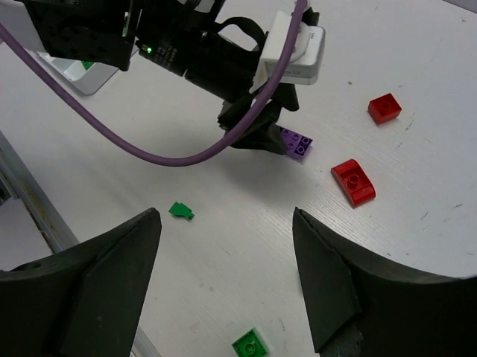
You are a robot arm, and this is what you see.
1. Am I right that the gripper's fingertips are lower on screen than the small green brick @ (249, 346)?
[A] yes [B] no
[B] no
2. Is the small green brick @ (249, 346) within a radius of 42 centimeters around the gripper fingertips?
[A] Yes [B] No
[A] Yes
